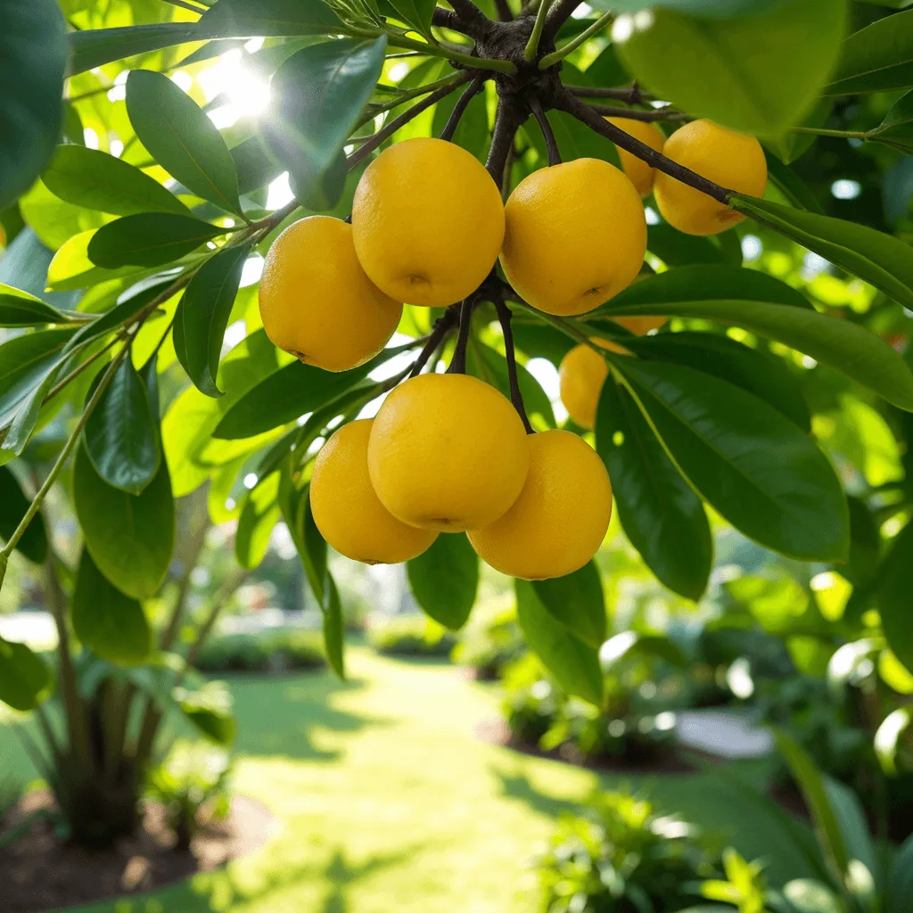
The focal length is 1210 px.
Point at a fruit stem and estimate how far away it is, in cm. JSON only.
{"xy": [638, 146], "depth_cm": 39.4}
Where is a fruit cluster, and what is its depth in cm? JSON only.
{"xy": [460, 413], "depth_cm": 36.6}
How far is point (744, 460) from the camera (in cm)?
42.2
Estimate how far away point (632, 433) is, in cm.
49.6
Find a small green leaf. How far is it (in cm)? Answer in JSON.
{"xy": [653, 497], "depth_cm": 49.7}
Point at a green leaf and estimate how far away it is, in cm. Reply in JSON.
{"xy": [746, 459], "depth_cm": 42.1}
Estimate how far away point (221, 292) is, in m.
0.398
